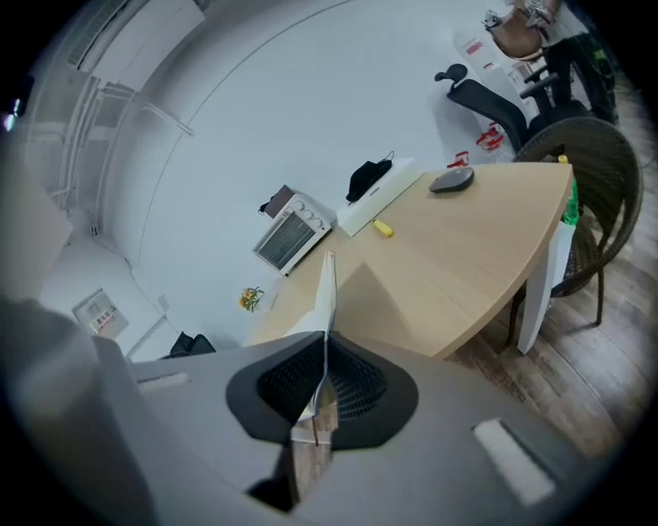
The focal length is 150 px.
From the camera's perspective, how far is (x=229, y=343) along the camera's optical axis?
1.51 metres

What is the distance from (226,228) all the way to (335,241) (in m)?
0.90

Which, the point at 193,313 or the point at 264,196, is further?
the point at 193,313

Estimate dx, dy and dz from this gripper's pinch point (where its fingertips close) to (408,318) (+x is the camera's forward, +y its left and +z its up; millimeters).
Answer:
(52, -96, -16)

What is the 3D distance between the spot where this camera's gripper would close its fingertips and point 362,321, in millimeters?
127

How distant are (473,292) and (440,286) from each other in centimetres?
3.9

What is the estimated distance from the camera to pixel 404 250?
0.823 feet

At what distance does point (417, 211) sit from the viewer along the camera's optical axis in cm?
29.7

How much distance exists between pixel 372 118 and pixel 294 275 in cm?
109.5

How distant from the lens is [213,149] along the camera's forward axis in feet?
2.64

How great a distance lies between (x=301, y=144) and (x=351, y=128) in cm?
33.0

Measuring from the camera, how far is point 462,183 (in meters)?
0.20

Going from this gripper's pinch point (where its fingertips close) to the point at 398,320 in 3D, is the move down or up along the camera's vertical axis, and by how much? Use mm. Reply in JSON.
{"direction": "down", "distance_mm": 21}

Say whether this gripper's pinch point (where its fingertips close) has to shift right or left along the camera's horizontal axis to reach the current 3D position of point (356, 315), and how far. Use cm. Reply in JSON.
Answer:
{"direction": "right", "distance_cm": 4.8}

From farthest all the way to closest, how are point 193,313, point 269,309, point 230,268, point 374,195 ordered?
point 193,313 > point 230,268 > point 269,309 > point 374,195

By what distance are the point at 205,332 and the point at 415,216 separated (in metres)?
2.23

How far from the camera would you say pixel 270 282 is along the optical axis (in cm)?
120.8

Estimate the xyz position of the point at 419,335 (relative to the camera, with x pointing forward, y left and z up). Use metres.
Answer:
(0.134, -0.090, -0.078)

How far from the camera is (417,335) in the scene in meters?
0.14

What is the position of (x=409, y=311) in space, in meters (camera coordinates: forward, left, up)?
(0.164, -0.093, -0.063)

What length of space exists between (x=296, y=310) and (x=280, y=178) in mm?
859

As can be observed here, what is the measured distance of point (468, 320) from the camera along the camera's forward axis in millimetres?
106

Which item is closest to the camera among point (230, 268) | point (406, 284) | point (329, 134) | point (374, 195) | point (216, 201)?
point (406, 284)

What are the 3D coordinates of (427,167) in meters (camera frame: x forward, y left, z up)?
(0.914, -0.693, 0.643)

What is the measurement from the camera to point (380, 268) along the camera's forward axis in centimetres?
26.9

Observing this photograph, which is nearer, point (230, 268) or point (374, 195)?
point (374, 195)

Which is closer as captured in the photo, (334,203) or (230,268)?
(334,203)
